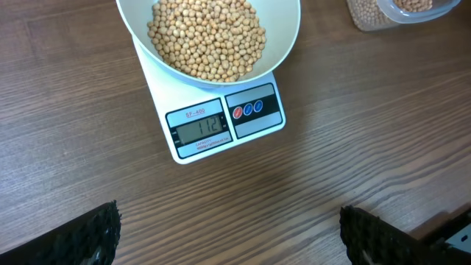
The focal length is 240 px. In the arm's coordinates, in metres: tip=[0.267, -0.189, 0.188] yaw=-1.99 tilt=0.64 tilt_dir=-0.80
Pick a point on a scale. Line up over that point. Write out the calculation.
Scale: at (213, 118)
Where the gripper would land: (191, 181)
Gap right in the image ~ 0.023 m
Gap up in the image ~ 0.075 m
Image right, in the arm's axes = (cos(yaw), sin(yaw)) = (cos(-1.99), sin(-1.99)) = (-0.407, -0.913)
Image up, in the arm's axes = (-sin(yaw), cos(yaw)) = (0.913, -0.407)
Move = gap right * image right + gap up * image up = 0.023 * (-0.407, -0.913) + 0.075 * (0.913, -0.407) = (0.059, -0.052) m
Goal = tip + move = (0.267, -0.189) + (0.059, -0.052) = (0.326, -0.241) m
Length of the move = sqrt(0.059**2 + (-0.052)**2) = 0.079 m
Lined up to begin with (within 0.02 m)? 0.079 >= 0.02, so no
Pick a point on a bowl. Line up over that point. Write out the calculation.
Bowl: at (278, 12)
Where the gripper would land: (191, 181)
Gap right in the image ~ 0.080 m
Gap up in the image ~ 0.184 m
Image right, in the arm's axes = (cos(yaw), sin(yaw)) = (cos(-1.99), sin(-1.99)) = (-0.407, -0.913)
Image up, in the arm's axes = (-sin(yaw), cos(yaw)) = (0.913, -0.407)
Move = gap right * image right + gap up * image up = 0.080 * (-0.407, -0.913) + 0.184 * (0.913, -0.407) = (0.135, -0.148) m
Goal = tip + move = (0.267, -0.189) + (0.135, -0.148) = (0.402, -0.337) m
Length of the move = sqrt(0.135**2 + (-0.148)**2) = 0.200 m
Lined up to begin with (within 0.02 m)? 0.200 >= 0.02, so no
